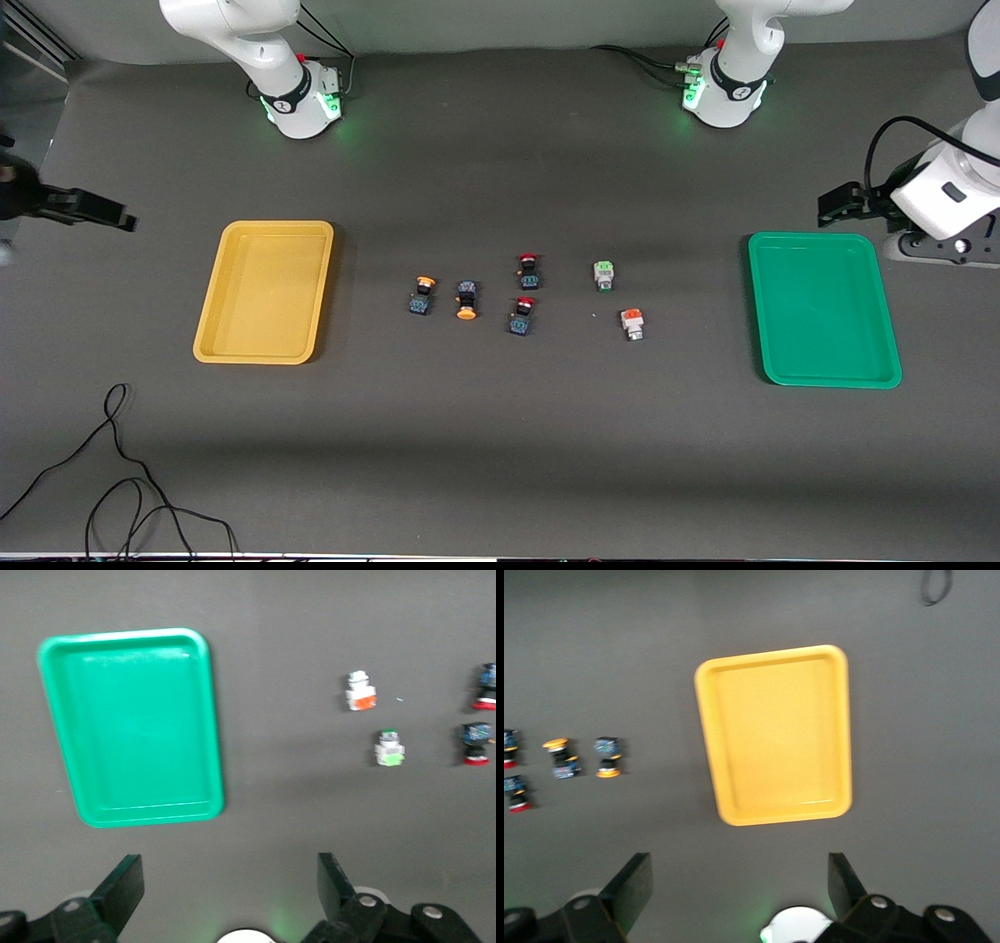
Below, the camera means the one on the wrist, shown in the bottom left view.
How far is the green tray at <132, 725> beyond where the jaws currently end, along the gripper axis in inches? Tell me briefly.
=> 14.8 in more.
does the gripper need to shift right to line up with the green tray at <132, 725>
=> No
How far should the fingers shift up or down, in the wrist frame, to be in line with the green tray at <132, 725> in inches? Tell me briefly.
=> 3.6 in up in the wrist view.
